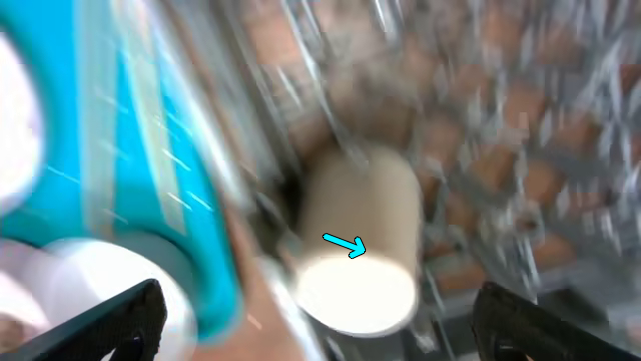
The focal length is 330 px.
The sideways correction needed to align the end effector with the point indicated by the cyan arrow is 2 centimeters right.
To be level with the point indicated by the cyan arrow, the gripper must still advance 4 centimeters.
